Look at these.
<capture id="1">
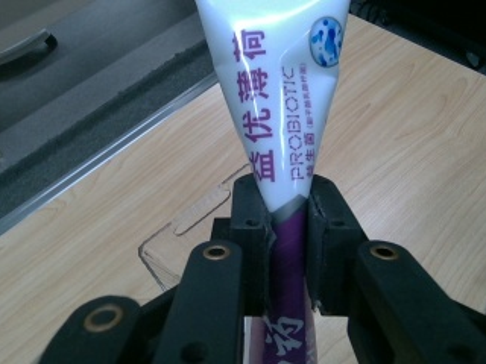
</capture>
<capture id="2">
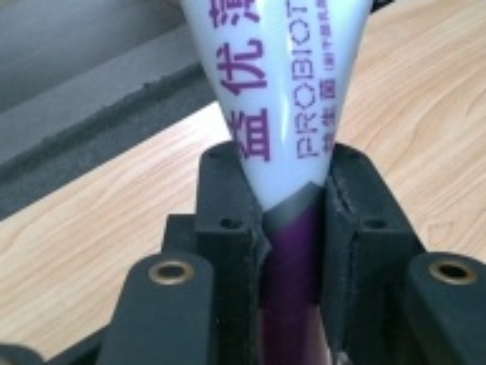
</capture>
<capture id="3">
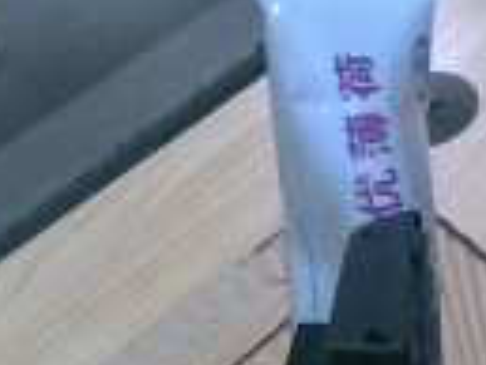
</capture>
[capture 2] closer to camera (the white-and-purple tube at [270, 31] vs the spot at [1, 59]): the white-and-purple tube at [270, 31]
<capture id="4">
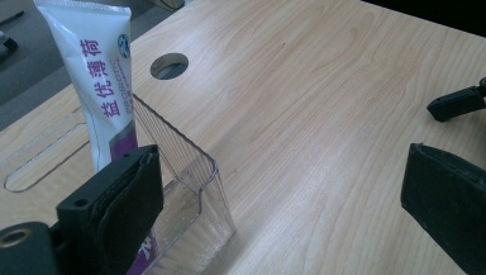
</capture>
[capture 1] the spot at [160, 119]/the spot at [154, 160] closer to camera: the spot at [154, 160]
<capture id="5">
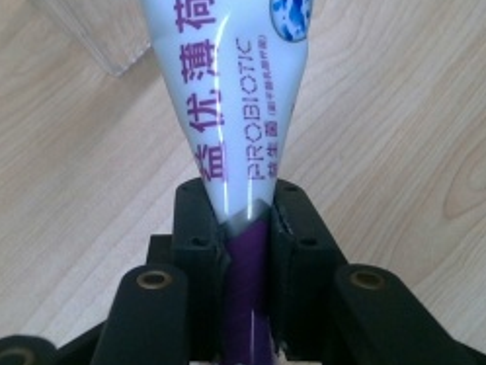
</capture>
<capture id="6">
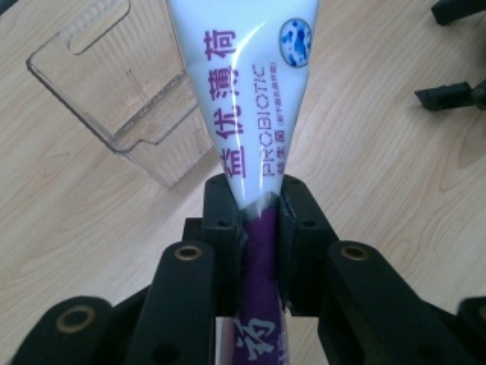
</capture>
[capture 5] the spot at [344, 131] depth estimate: 9.1 inches
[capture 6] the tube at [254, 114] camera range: 3.2 inches
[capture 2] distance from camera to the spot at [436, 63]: 16.0 inches
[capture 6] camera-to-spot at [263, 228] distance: 3.5 inches
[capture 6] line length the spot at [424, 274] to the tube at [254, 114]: 9.9 inches
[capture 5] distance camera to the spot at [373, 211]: 8.8 inches
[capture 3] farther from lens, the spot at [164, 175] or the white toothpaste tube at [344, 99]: the spot at [164, 175]
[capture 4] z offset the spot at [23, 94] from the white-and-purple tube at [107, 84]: 45.8 inches
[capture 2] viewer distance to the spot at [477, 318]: 2.5 inches
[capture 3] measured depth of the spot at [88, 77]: 65.6 inches
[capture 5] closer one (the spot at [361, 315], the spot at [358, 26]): the spot at [361, 315]
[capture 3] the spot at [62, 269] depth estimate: 14.3 inches
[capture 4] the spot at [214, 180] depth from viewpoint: 5.5 inches
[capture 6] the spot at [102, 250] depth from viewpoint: 10.8 inches
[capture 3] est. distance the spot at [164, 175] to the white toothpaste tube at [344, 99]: 9.9 inches
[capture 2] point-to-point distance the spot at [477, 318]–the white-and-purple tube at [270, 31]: 1.8 inches
